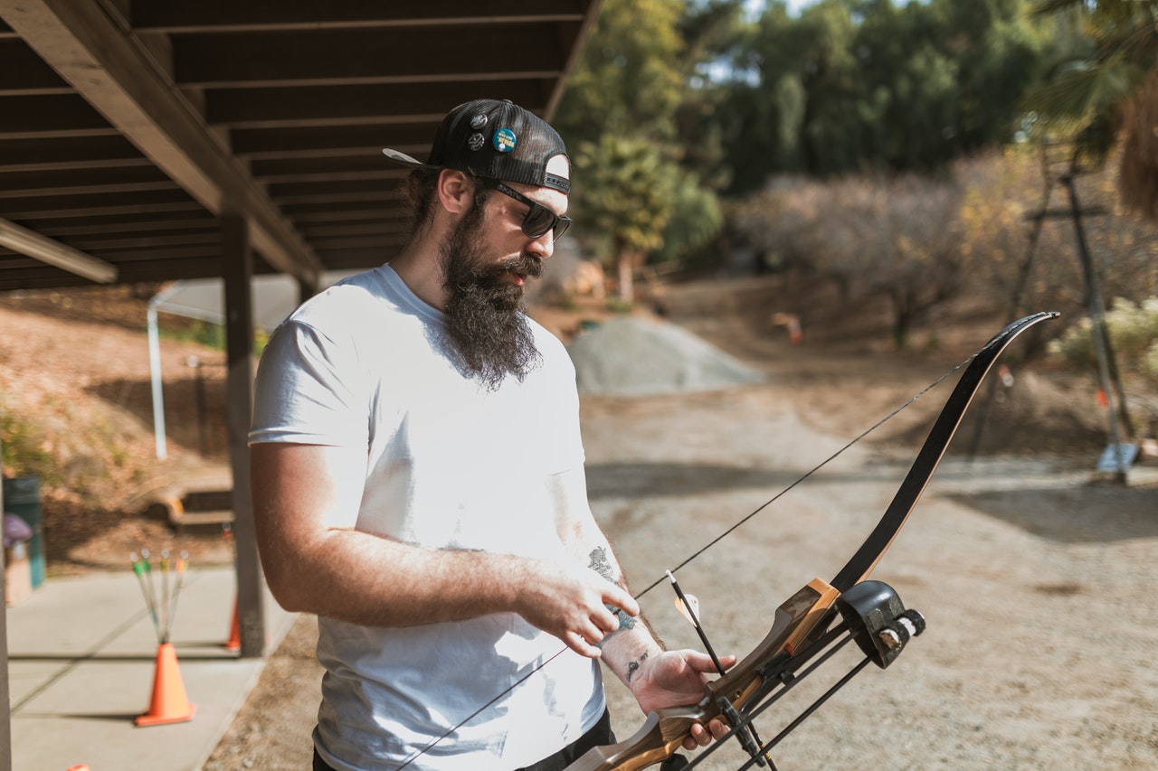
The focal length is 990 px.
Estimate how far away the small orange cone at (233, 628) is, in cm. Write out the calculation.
Opposite edges: (237, 599), (227, 649)
Physical span ≈ 34.5 cm
Apparent span = √((237 - 227)² + (649 - 599)²) = 51 px
Depth = focal length × physical span / apparent span = 990 × 34.5 / 51 = 669.7 cm
